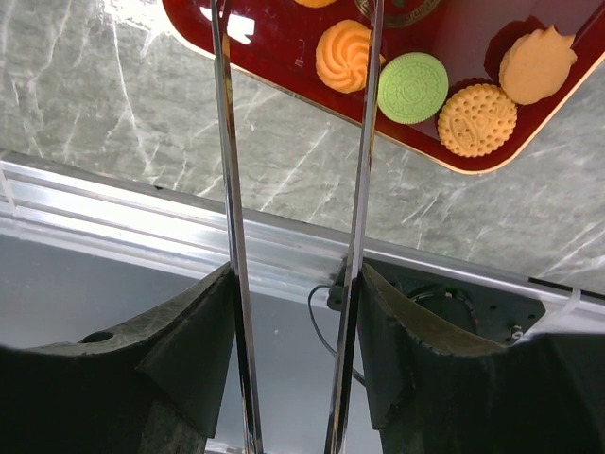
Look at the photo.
Q: How far left or right should I steer the arm to line up with the red tray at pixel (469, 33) in meters?
A: 0.098 m to the right
Q: How far is the red tray beyond where the jaws currently end, along the gripper axis in meters?
A: 0.145 m
